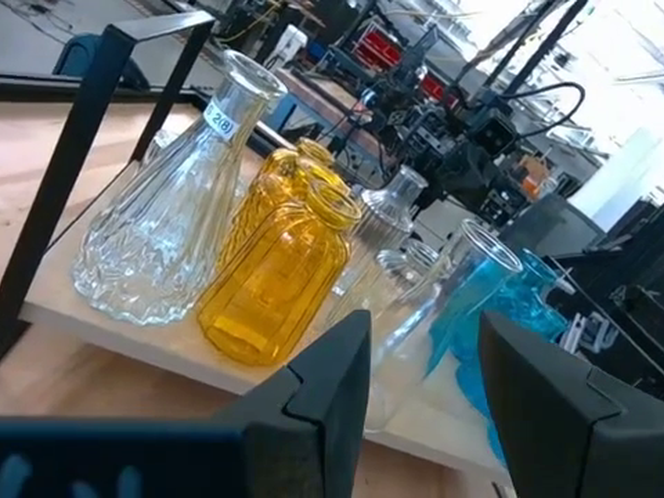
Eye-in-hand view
Input: How far forward is the shelf plank at (435, 430), measured from the fingertips along where the gripper points?
Output: Roughly 6.9 in
Input: Does the shelf plank at (435, 430) lie on the left-hand or right-hand side of the gripper?
Output: Right
Input: What's the camera depth reading for the yellow vase at (266, 295)?
Output: Roughly 10.2 in
Input: Give the up/down error between the gripper's forward axis and the shelf plank at (435, 430), measured in the wrist camera view.
Output: Down 7.4 in
Input: What side-to-side motion aligns the claw with the yellow vase at (266, 295)?
Output: Left 3.3 in
